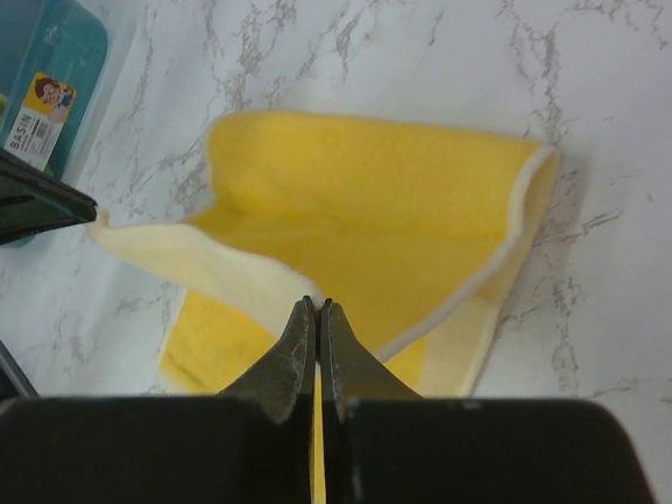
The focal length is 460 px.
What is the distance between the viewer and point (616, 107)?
0.760ft

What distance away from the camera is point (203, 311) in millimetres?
362

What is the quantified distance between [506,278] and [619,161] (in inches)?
3.13

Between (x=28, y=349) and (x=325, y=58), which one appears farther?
(x=28, y=349)

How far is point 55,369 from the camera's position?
0.479 meters

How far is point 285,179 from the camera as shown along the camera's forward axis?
12.81 inches

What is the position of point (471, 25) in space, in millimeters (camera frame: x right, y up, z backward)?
(85, 142, -284)

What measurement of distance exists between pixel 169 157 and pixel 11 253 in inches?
12.90

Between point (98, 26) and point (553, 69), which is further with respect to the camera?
point (98, 26)

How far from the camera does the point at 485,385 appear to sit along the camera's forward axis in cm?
24.2

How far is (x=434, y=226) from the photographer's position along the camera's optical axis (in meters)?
0.265

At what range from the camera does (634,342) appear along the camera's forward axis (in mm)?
210

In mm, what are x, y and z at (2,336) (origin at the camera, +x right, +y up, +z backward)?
(-420, -107, -560)

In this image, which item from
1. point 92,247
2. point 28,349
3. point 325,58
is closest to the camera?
point 325,58

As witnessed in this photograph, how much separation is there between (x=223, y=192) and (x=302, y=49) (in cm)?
13.1

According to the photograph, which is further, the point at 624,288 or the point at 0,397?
the point at 0,397

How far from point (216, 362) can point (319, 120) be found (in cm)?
19.6

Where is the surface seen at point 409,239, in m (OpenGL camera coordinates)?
(0.044, 0.008, -0.273)

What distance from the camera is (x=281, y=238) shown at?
1.049 ft

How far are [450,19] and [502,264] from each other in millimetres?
166

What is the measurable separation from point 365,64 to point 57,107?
383 millimetres

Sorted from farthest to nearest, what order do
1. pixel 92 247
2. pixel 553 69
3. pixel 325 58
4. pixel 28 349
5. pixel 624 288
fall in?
pixel 28 349, pixel 92 247, pixel 325 58, pixel 553 69, pixel 624 288

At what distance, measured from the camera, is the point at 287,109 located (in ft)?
1.175
